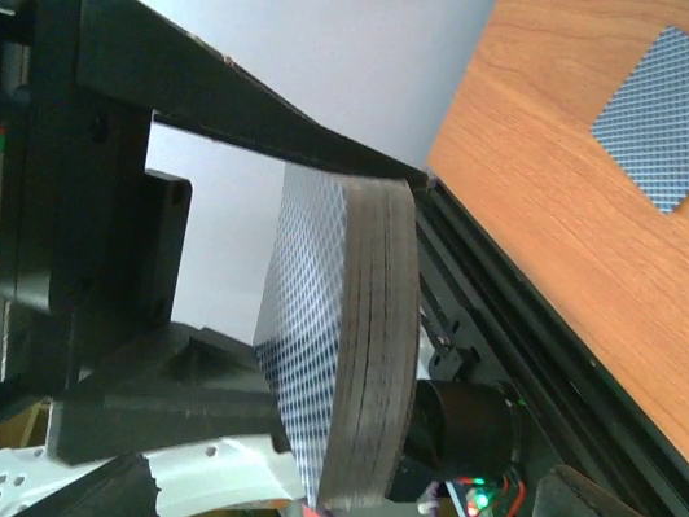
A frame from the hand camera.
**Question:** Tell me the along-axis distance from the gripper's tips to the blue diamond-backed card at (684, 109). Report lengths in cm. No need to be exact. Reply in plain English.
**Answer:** The approach depth from the fingertips to the blue diamond-backed card at (684, 109) is about 19 cm.

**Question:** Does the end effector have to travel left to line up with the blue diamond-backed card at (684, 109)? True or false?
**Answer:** false

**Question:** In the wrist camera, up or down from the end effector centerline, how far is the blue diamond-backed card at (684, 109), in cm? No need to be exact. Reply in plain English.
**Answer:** In the wrist view, the vertical jog that puts the tool tip in line with the blue diamond-backed card at (684, 109) is 5 cm up.

